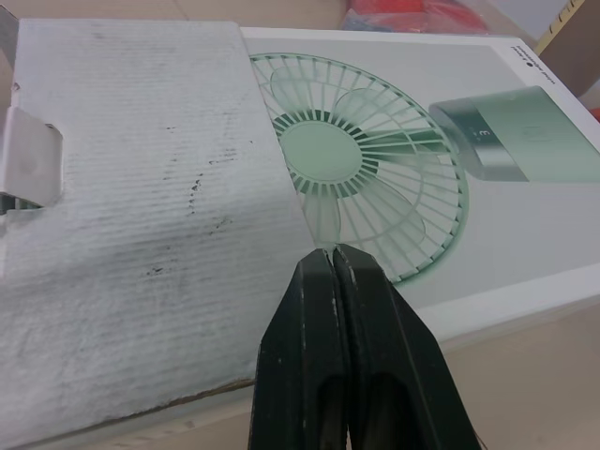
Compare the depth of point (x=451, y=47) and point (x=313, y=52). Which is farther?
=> point (x=451, y=47)
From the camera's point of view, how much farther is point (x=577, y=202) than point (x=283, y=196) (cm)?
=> 2.5
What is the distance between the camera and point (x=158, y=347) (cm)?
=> 8.4
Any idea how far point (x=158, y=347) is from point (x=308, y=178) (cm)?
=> 7.0
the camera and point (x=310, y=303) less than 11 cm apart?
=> yes
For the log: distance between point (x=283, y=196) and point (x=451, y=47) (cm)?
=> 14.8
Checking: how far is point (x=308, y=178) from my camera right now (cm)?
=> 12.5
